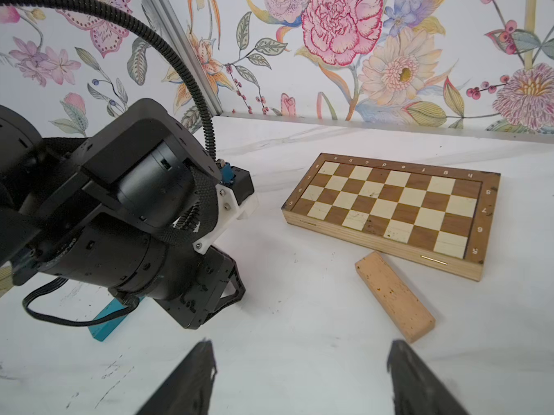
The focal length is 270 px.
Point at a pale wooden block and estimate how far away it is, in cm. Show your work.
Location: (412, 319)
Opposite edges: (381, 305), (407, 286)
Apparent size = sqrt((407 - 381)**2 + (305 - 286)**2) = 32 px
Physical size ~ 3.1 cm
Depth = focal length * physical size / apparent size = 270 * 3.1 / 32 = 26.2 cm
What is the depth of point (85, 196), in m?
0.159
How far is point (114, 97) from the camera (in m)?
0.619
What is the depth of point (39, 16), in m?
0.509
